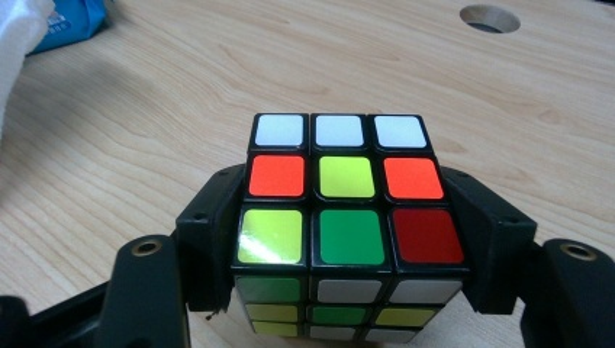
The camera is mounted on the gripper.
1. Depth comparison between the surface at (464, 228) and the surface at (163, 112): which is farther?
the surface at (163, 112)
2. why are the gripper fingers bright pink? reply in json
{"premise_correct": false, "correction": "the gripper fingers are black, not pink"}
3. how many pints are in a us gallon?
there are 8 pints in a us gallon.
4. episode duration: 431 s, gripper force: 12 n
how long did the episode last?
the episode lasted 431 s.
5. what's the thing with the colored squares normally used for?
solving as a puzzle
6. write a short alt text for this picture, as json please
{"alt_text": "a scrambled puzzle cube between two black gripper fingers, over a light wood-grain surface"}
